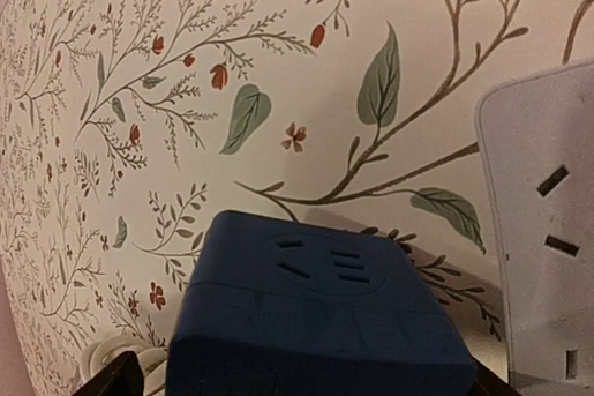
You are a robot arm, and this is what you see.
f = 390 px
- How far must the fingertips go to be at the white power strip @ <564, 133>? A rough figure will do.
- My estimate: 3 inches.
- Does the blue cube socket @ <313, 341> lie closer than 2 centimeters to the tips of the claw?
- No.
